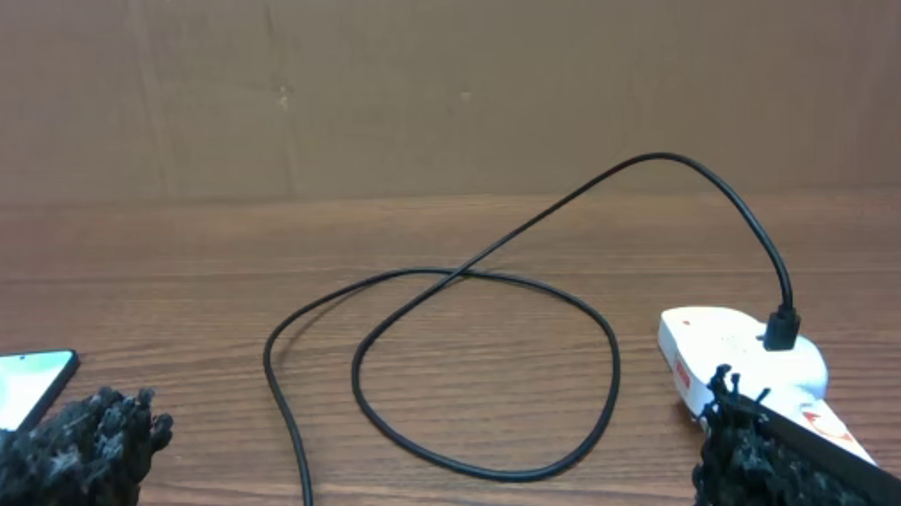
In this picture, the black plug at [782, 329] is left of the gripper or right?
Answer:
right
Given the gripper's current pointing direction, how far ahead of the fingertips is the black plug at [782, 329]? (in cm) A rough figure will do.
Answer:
17 centimeters
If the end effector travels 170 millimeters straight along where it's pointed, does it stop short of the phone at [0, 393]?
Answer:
yes
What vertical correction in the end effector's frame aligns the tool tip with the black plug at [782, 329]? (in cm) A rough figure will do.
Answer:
down 10 centimeters
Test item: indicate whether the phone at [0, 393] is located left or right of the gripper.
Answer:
left
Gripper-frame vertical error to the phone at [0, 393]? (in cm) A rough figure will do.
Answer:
down 20 centimeters
